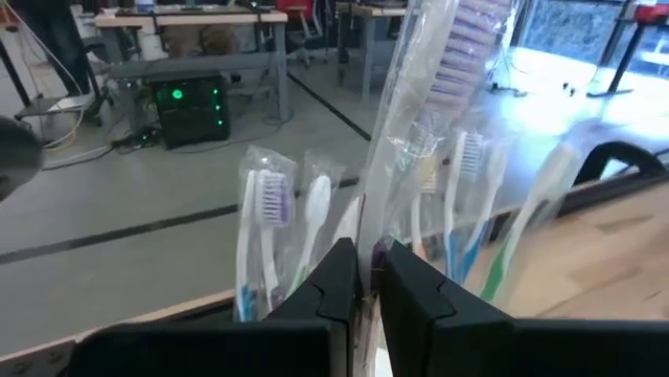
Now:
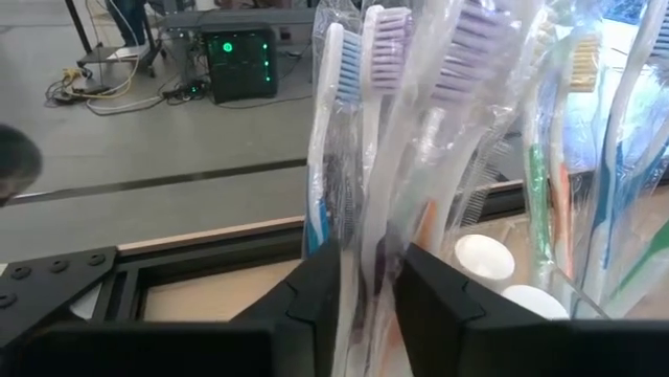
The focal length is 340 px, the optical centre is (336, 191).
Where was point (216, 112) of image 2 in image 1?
[169, 158]
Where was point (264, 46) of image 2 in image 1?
[215, 91]
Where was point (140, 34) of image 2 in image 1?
[84, 83]
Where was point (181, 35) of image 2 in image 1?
[128, 84]
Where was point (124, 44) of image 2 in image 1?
[67, 94]
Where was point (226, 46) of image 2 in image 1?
[175, 93]
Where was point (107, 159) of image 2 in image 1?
[51, 217]
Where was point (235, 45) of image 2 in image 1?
[185, 92]
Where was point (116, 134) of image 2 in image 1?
[61, 189]
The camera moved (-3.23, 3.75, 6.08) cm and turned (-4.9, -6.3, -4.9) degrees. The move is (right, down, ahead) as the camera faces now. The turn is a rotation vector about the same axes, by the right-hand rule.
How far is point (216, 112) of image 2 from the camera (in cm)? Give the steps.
Same point in image 1: (169, 158)
Lens distortion: small
Corrected for the turn = (169, 158) rotated by (4.9, 6.3, 4.9) degrees = (216, 118)
Disparity in y = 118 − 112 = 6 px, too small to triangulate
Estimated depth ≈ 255.1 cm
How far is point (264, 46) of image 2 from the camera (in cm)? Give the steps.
Same point in image 1: (215, 91)
Lens distortion: small
Corrected for the turn = (215, 91) rotated by (4.9, 6.3, 4.9) degrees = (263, 54)
Disparity in y = 54 − 46 = 8 px, too small to triangulate
Estimated depth ≈ 261.0 cm
